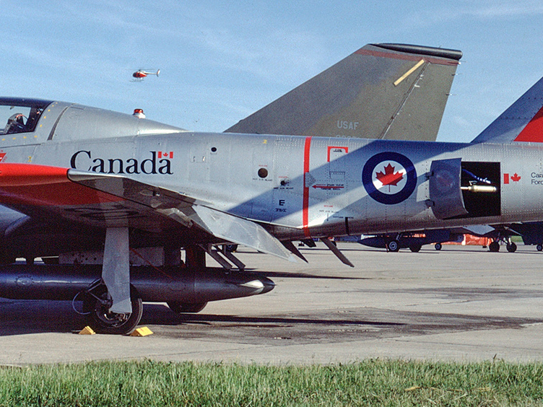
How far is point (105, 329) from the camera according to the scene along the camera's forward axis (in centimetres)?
983

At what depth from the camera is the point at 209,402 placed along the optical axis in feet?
18.0

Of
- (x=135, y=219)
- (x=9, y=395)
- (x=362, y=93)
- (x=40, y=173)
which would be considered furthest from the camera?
(x=362, y=93)

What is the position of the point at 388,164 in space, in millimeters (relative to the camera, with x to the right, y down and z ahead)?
(1514, -515, 10608)

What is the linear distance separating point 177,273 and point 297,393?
16.8 feet

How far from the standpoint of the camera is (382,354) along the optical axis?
27.3 ft

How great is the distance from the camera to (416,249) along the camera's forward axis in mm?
46262

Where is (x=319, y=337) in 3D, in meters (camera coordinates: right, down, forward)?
(0.56, 1.59, 9.83)

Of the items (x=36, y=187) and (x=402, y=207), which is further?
(x=402, y=207)

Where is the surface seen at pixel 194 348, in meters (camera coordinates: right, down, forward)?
(-0.83, 1.55, 8.75)

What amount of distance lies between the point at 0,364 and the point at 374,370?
3290 millimetres

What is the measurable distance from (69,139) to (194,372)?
5.09m

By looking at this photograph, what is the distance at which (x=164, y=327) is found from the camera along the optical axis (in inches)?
419

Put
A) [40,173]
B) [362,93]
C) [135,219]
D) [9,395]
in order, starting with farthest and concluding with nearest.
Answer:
[362,93], [135,219], [40,173], [9,395]

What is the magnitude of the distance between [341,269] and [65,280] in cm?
1621

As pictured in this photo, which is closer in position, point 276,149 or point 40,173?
point 40,173

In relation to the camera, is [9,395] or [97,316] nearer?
[9,395]

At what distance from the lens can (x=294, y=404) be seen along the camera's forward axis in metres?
5.40

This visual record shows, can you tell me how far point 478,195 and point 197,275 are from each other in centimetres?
374

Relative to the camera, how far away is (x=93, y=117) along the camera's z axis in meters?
10.8

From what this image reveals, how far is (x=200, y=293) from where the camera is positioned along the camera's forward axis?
10.5 meters

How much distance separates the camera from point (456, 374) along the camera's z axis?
21.9 ft

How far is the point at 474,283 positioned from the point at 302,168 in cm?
1122
